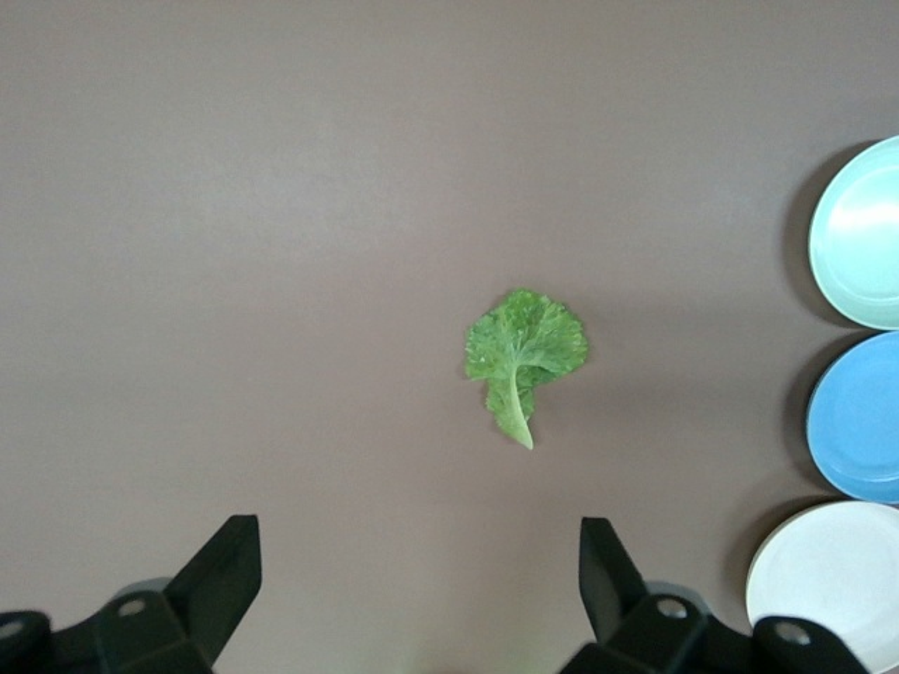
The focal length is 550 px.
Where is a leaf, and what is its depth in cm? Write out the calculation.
Pixel: (521, 351)
Edges: (487, 410), (553, 300)
Apparent size = √((553 − 487)² + (410 − 300)²) = 128 px
Actual size ≈ 14.3 cm
Depth = focal length × actual size / apparent size = 550 × 14.3 / 128 = 61.4 cm
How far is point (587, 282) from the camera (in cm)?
59.5
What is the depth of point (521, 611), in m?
0.670
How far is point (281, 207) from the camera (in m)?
0.586
